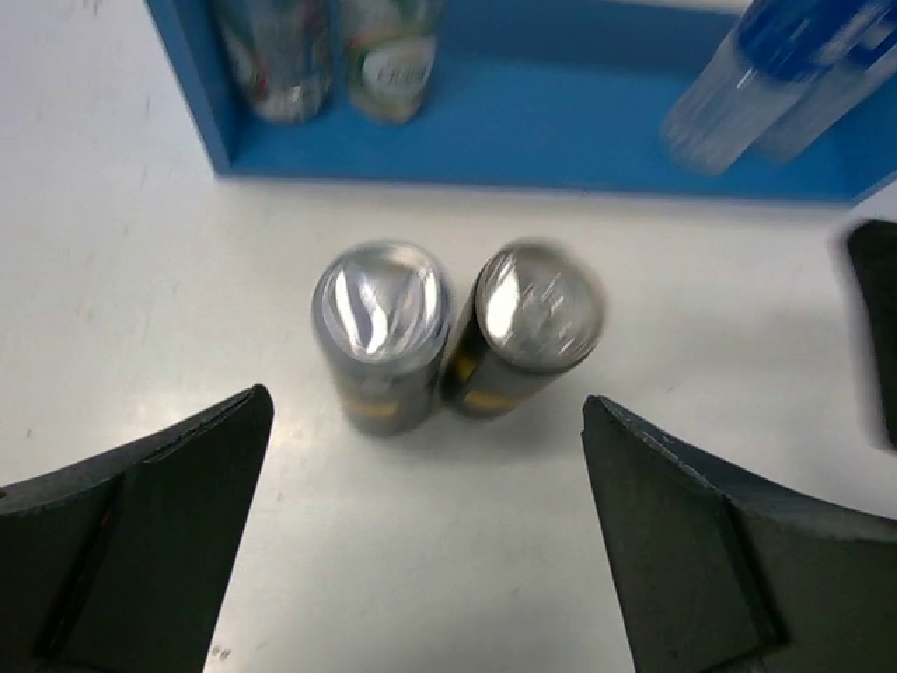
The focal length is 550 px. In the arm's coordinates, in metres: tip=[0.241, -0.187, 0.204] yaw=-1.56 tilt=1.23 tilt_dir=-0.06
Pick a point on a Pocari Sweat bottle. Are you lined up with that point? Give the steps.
Pocari Sweat bottle: pixel (782, 42)
Going straight down, the gripper lands at: (375, 477)
Gap right in the image ~ 0.216 m
Gap up in the image ~ 0.243 m
Image right, in the arm's axes = (cos(yaw), sin(yaw)) = (cos(-1.56), sin(-1.56)) = (0.011, -1.000)
Image up, in the arm's axes = (-sin(yaw), cos(yaw)) = (1.000, 0.011)
Move = gap right * image right + gap up * image up = 0.216 * (0.011, -1.000) + 0.243 * (1.000, 0.011) = (0.245, -0.213) m
Target = tip + move = (0.241, -0.187) + (0.245, -0.213) = (0.486, -0.400) m
Length of the move = sqrt(0.245**2 + (-0.213)**2) = 0.325 m
Lined up (within 0.02 m)? 0.325 >= 0.02, so no
